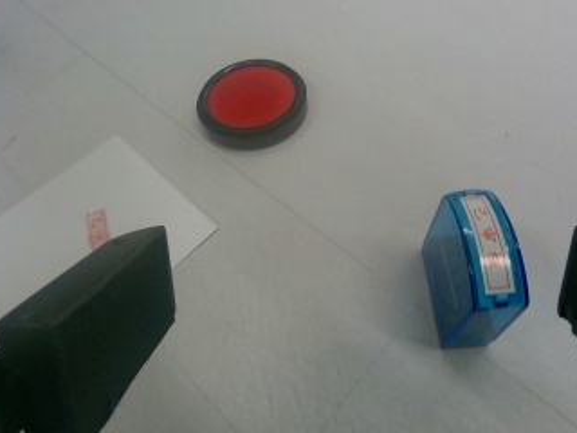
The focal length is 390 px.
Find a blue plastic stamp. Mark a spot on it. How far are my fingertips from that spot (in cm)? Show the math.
Where the fingertips would meet: pixel (360, 238), depth ≈ 11.2 cm
Blue plastic stamp: pixel (475, 266), depth ≈ 13.2 cm
Ahead = object depth - fingertip depth = 13.2 - 11.2 = 2.0 cm
Right of the fingertips ≈ 4.0 cm
Down from the fingertips ≈ 1.0 cm
Straight-line distance = √(ahead² + right² + down²) = √(2.0² + 4.0² + 1.0²) = 4.6 cm
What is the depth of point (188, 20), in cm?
31.3
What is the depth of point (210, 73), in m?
0.278
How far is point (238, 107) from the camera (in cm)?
24.1
